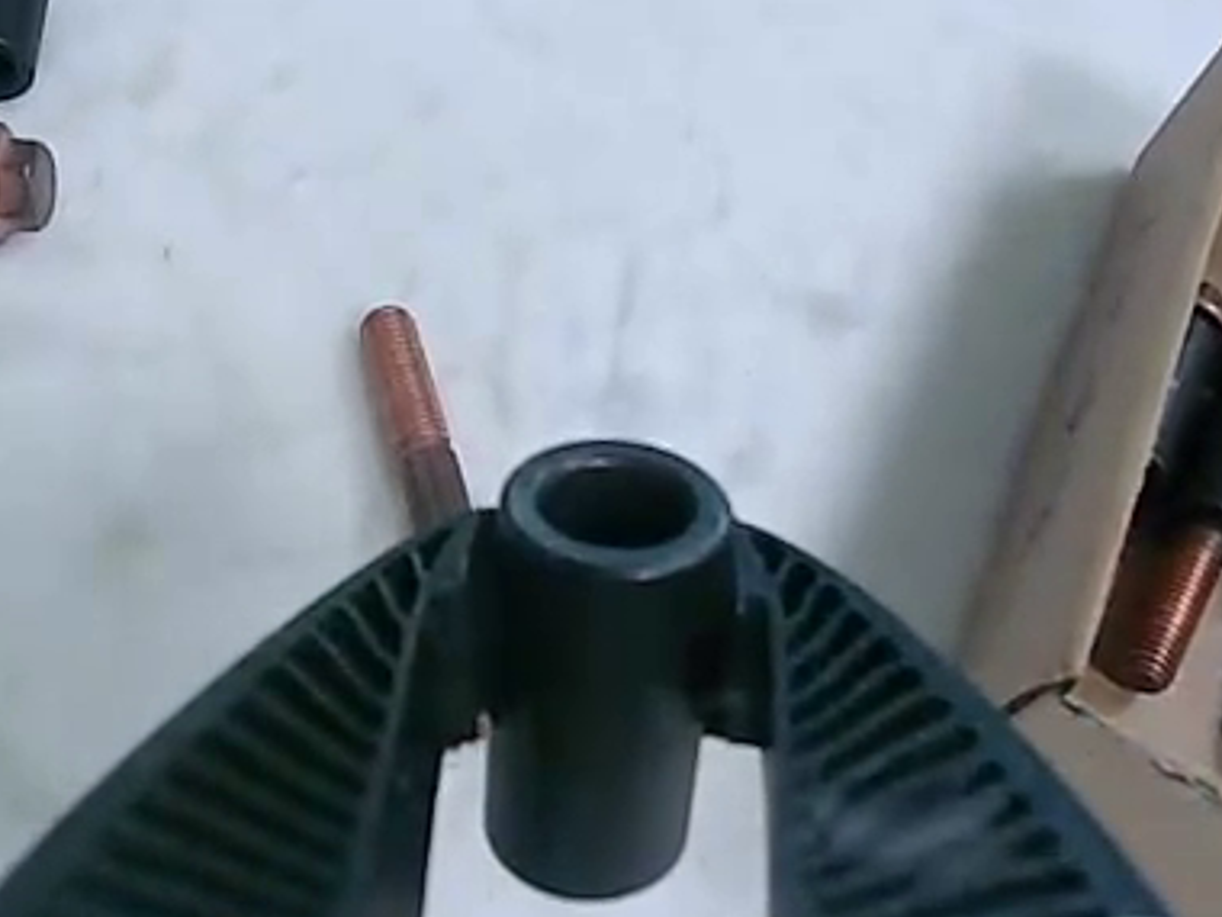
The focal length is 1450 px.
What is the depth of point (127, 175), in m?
0.260
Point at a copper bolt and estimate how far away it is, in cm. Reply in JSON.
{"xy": [410, 407], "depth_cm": 23.8}
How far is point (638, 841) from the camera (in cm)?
13.0
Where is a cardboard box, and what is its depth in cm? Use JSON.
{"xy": [1111, 371], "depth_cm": 23.4}
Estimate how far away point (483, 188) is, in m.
0.274
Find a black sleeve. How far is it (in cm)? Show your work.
Pixel: (602, 690)
Edges: (612, 443), (634, 893)
Apparent size = √((634 - 612)² + (893 - 443)²) = 451 px
Actual size ≈ 4.1 cm
Distance from the camera = focal length · actual size / apparent size = 1450 · 4.1 / 451 = 13.2 cm
